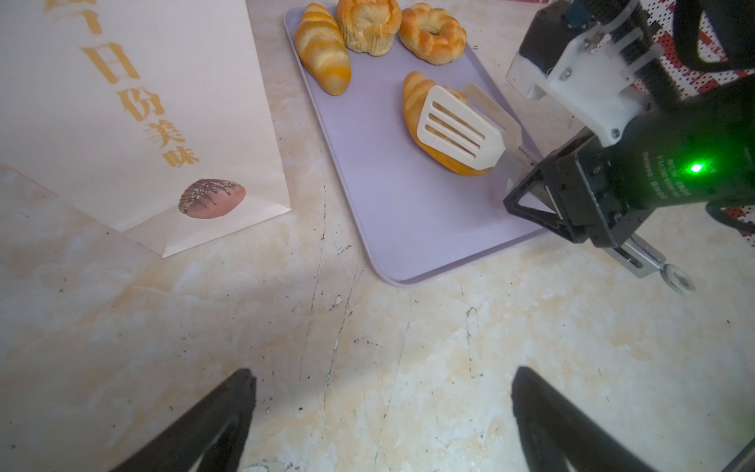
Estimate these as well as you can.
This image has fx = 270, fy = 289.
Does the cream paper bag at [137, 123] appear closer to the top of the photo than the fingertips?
yes
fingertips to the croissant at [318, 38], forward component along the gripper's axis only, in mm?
302
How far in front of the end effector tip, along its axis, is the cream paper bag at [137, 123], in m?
0.075
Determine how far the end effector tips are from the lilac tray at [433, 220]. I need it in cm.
20.7
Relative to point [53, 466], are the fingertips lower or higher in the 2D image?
higher
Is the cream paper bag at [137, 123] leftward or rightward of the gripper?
left
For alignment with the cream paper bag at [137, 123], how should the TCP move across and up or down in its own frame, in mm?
116 to the left, 74 up
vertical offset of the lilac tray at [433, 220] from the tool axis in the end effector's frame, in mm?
28 down
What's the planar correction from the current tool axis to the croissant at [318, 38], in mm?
69 to the left, 137 up
